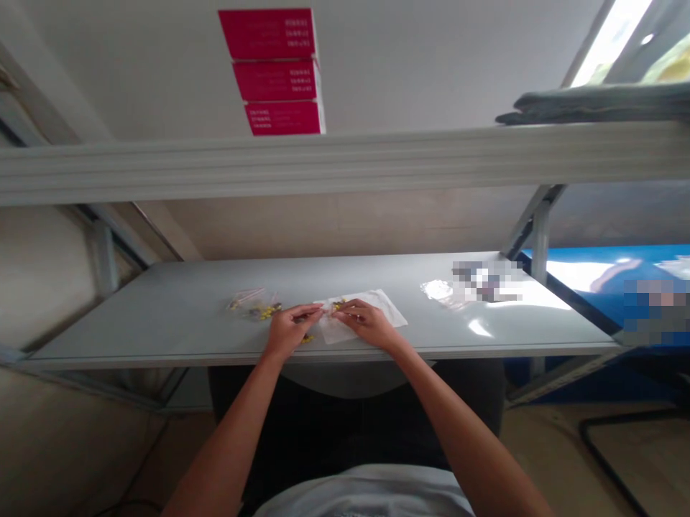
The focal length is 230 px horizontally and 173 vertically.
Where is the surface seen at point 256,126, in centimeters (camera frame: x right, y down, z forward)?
(-13.4, -26.7, 35.2)

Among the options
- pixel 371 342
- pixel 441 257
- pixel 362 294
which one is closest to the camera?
pixel 371 342

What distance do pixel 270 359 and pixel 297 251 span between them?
0.72 meters

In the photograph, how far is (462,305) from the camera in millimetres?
496

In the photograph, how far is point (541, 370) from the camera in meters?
0.61

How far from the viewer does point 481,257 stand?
2.219 ft

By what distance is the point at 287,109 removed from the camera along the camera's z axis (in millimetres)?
335

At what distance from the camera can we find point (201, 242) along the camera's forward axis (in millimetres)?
909

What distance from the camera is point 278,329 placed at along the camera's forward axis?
39.8 cm

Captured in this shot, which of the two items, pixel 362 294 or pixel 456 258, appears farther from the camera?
pixel 456 258

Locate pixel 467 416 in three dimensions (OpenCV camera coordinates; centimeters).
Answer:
(16.5, 28.5, 30.6)

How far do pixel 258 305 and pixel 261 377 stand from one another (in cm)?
21.4

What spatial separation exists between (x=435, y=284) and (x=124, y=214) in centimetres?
92.1

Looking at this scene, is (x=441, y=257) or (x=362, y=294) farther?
(x=441, y=257)

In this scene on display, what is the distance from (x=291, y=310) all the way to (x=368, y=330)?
0.499 feet

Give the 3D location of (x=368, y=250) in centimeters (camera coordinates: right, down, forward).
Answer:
(11.2, -5.1, 108.4)

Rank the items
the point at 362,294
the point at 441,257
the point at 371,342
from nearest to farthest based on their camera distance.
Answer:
the point at 371,342
the point at 362,294
the point at 441,257

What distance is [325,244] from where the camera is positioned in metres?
1.02

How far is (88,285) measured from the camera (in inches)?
24.90

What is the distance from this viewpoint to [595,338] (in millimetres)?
426

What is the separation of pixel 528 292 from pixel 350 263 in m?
0.46

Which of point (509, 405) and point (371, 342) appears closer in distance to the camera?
point (371, 342)

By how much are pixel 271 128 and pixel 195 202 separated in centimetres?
60.6
